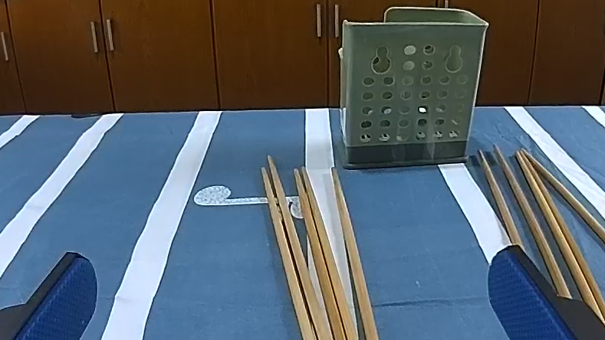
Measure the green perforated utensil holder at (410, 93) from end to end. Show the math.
Physical span ~ 15.6 cm
Endpoints: (414, 7), (414, 165)
Span in pixels = 165 - 7 = 158 px
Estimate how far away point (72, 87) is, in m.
1.56
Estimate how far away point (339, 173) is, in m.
0.45
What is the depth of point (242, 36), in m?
1.53
